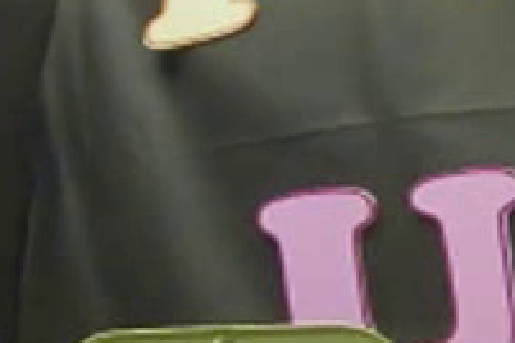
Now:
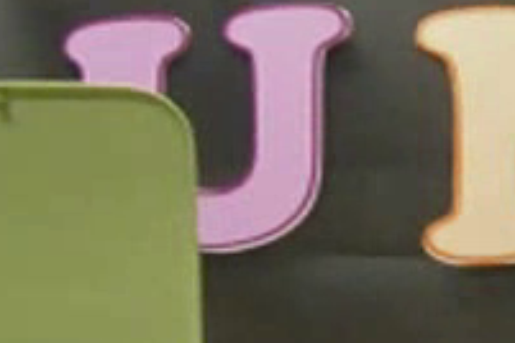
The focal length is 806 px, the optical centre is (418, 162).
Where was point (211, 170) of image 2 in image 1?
[415, 331]
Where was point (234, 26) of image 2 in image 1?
[418, 195]
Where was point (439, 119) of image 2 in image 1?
out of view
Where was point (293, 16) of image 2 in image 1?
[472, 182]
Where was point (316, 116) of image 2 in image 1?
[508, 275]
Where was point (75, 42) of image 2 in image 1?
[268, 217]
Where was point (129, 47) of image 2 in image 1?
[320, 220]
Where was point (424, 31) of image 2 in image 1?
out of view
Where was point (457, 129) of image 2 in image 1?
out of view
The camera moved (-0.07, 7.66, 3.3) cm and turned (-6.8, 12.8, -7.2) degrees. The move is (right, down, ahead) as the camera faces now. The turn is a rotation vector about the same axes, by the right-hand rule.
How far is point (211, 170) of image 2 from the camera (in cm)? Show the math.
In image 1: (415, 331)
Lens distortion: too large to triangulate
Estimated depth ≈ 75.0 cm
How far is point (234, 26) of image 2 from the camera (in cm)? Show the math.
In image 1: (418, 195)
Lens distortion: too large to triangulate
Estimated depth ≈ 75.9 cm
